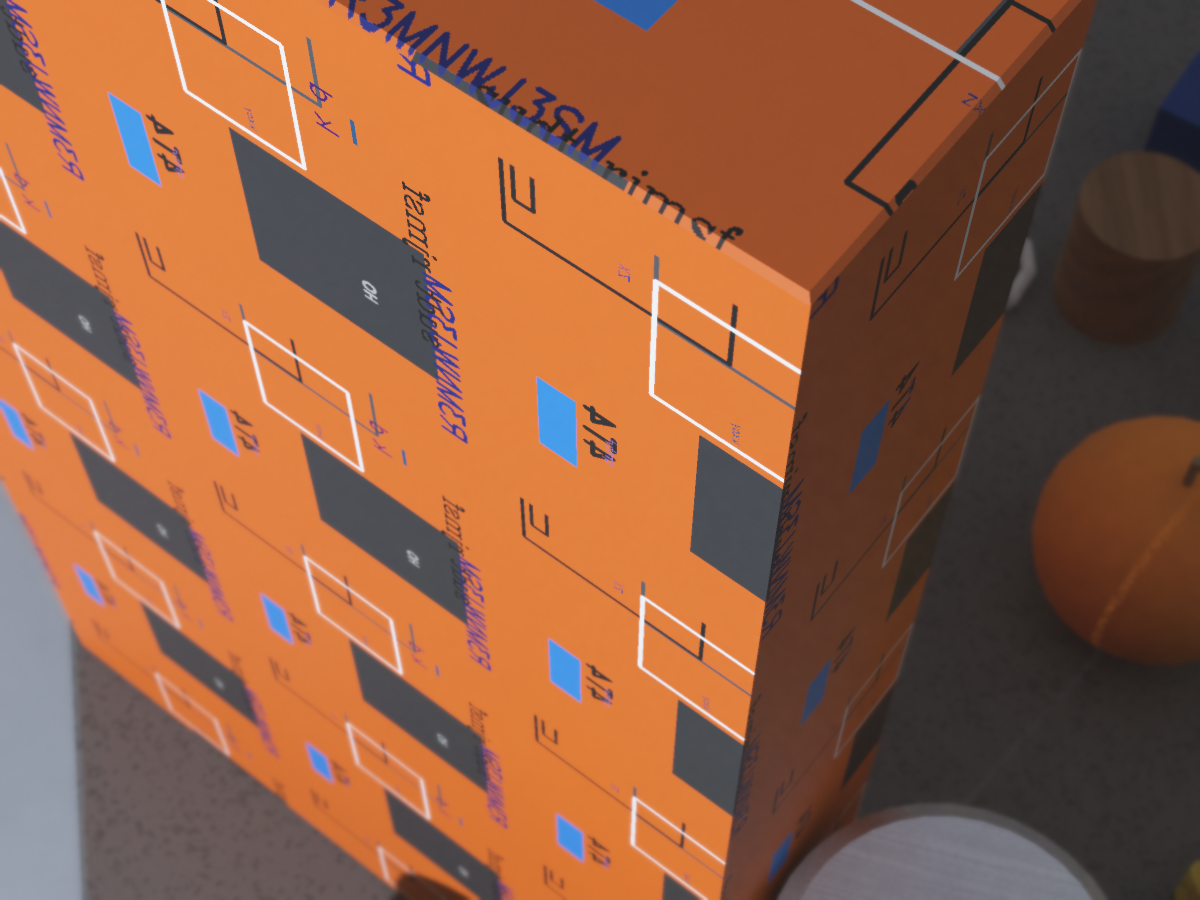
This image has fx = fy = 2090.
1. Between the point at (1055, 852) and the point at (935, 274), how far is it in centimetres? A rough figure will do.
18
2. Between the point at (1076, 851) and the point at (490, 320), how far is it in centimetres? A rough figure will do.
31
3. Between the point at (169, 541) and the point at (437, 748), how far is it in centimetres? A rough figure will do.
7
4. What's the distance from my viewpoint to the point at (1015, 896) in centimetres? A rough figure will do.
37
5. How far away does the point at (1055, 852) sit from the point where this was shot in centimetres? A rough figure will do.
37
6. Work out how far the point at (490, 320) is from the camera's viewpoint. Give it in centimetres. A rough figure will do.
24
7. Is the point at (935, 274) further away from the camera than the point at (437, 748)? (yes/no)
No
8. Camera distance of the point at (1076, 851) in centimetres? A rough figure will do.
50
